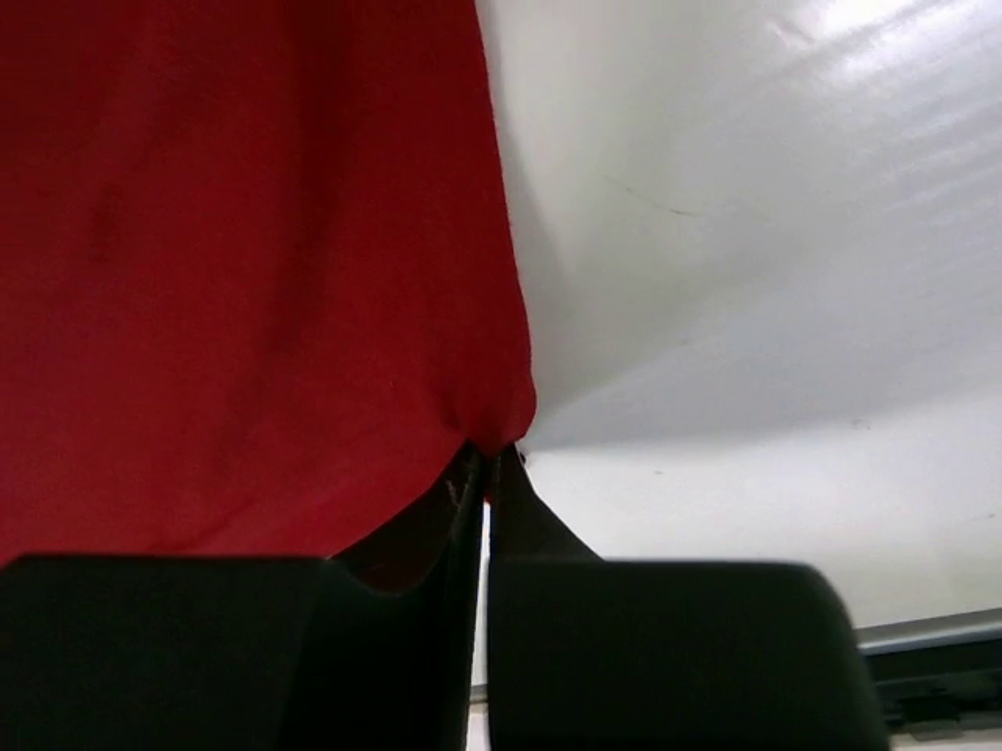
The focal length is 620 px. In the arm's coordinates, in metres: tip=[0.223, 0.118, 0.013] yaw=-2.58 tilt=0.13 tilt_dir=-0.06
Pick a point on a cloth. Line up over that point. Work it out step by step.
Cloth: at (262, 313)
Spot straight below the gripper: (490, 449)
Offset right in the image ≈ -0.042 m
Offset up in the image ≈ 0.044 m
Image right, in the arm's axes = (cos(yaw), sin(yaw)) = (cos(-2.58), sin(-2.58)) = (-0.846, -0.533)
Image up, in the arm's axes = (-sin(yaw), cos(yaw)) = (0.533, -0.846)
Move = offset right × image right + offset up × image up = -0.042 × (-0.846, -0.533) + 0.044 × (0.533, -0.846) = (0.059, -0.015) m
New position = tip + move = (0.223, 0.118) + (0.059, -0.015) = (0.282, 0.103) m
Length of the move = √(0.059² + (-0.015)²) = 0.061 m
Lined up to begin with (within 0.02 m)? 0.061 ≥ 0.02, so no
